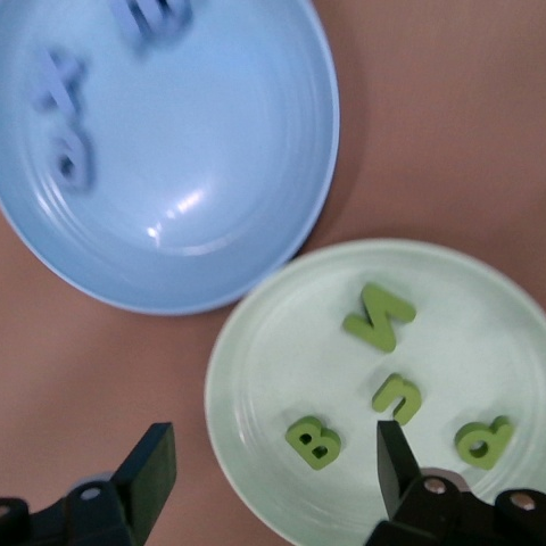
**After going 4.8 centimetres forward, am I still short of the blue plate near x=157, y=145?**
Yes

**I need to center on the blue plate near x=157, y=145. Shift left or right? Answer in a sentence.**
Measured against the claw, the blue plate near x=157, y=145 lies left.

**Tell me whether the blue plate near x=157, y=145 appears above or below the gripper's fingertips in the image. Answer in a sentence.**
In the image, the blue plate near x=157, y=145 is above the gripper's fingertips.

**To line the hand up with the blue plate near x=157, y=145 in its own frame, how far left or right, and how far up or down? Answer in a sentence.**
It's 6.9 centimetres left and 12.1 centimetres up in the gripper's frame.

